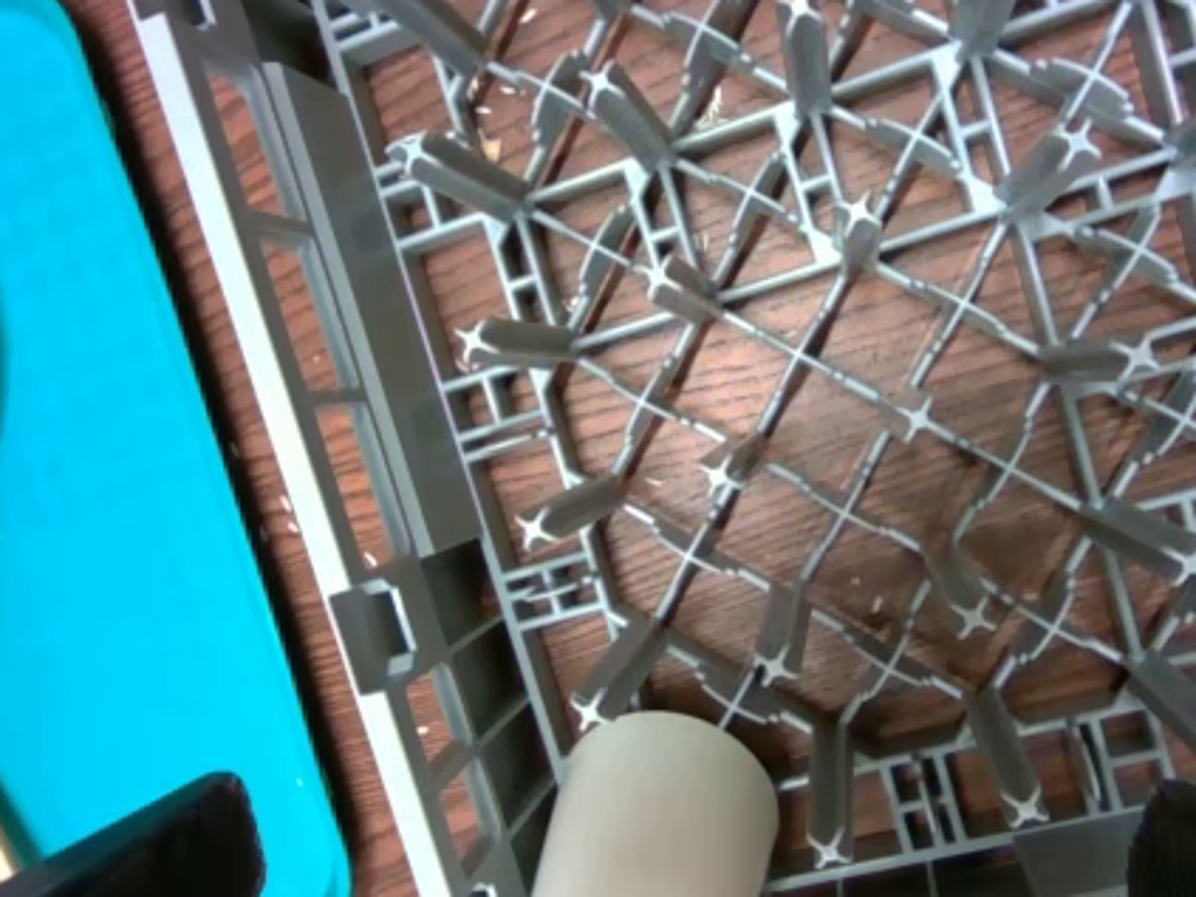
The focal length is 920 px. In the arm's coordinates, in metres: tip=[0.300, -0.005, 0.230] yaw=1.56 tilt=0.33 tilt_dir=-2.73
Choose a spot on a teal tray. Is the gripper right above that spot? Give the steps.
Teal tray: at (72, 584)
Where the gripper would land: (785, 506)
Gap right in the picture ≈ -0.294 m
Gap up in the picture ≈ -0.042 m
Picture right, in the arm's axes = (cos(yaw), sin(yaw)) = (cos(1.56), sin(1.56)) = (0.011, 1.000)
Picture up, in the arm's axes = (-sin(yaw), cos(yaw)) = (-1.000, 0.011)
Move = gap right × picture right + gap up × picture up = -0.294 × (0.011, 1.000) + (-0.042) × (-1.000, 0.011) = (0.039, -0.294) m
New position = tip + move = (0.300, -0.005) + (0.039, -0.294) = (0.339, -0.299) m
Distance to move = √(0.039² + (-0.294)²) = 0.297 m
Lined up (within 0.02 m)? 0.297 ≥ 0.02, so no
